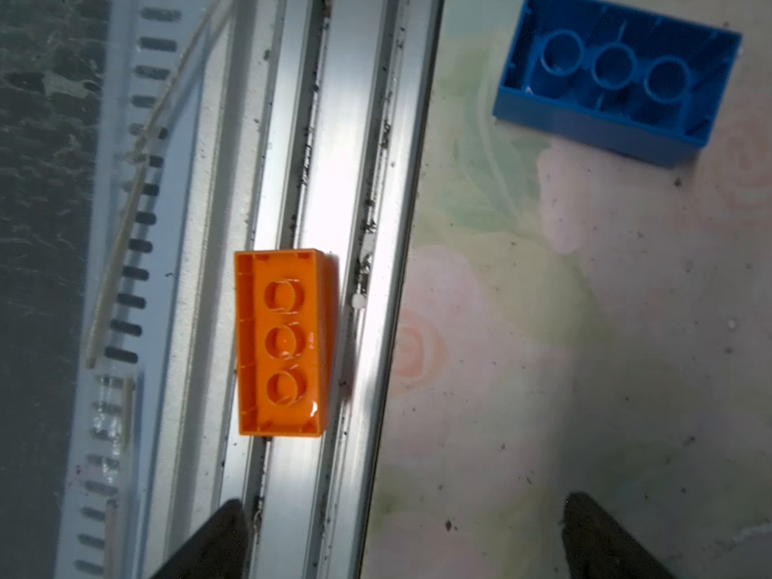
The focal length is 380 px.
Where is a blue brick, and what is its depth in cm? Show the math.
Position in the image: (615, 76)
Opposite edges: (512, 44), (719, 105)
Size in pixels = √((719 − 512)² + (105 − 44)²) = 216 px
Real size ≈ 6.4 cm
Depth = focal length × real size ÷ size in pixels = 380 × 6.4 ÷ 216 = 11.3 cm
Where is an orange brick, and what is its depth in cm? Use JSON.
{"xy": [284, 281], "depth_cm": 14.2}
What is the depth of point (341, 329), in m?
0.151
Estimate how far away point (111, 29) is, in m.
0.157
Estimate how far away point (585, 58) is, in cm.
12.5
